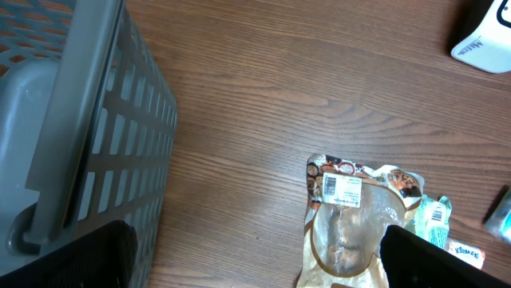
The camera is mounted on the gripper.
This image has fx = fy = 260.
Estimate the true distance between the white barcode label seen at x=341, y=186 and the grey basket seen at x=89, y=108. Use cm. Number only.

30.3

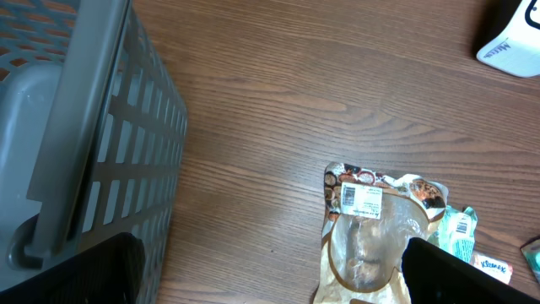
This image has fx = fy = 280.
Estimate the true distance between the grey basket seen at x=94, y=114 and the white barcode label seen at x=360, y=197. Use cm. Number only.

30.4

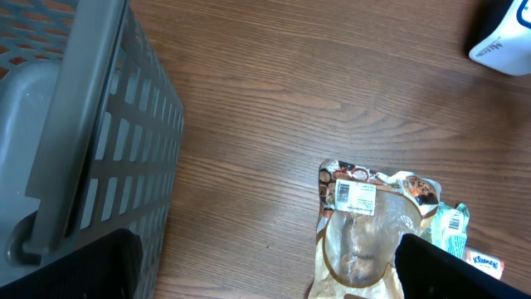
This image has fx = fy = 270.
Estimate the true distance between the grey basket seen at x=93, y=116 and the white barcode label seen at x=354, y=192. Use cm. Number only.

30.3

